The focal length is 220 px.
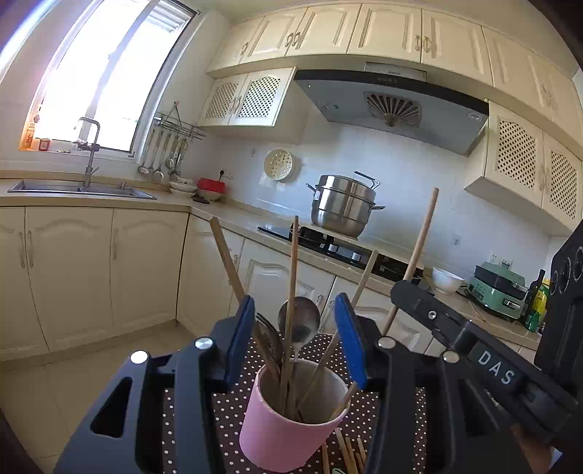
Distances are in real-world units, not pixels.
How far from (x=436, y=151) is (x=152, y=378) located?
55.49 inches

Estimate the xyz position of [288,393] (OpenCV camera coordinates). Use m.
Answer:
(-0.006, 0.135, 0.171)

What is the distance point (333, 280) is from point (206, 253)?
2.065 feet

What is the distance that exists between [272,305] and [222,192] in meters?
1.100

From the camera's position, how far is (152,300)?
100.5 centimetres

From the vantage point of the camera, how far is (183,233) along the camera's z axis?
3.524 ft

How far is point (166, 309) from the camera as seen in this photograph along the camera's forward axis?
3.626 ft

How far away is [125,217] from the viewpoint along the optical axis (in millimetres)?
747

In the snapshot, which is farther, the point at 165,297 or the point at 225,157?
the point at 225,157

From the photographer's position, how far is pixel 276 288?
866mm

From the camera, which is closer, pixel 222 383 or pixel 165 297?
pixel 222 383

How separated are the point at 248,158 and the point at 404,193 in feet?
3.702

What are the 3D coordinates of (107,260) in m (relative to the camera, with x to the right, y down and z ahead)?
(-0.796, 0.072, 0.708)

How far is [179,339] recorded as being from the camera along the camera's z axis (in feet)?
3.617

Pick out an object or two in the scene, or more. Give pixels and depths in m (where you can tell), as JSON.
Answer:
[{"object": "pink cup", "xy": [292, 419]}, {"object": "metal ladle", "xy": [300, 321], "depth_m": 0.189}]

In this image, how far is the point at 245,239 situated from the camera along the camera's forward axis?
0.918 metres

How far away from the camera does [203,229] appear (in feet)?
3.393

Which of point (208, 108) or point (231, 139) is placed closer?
point (208, 108)
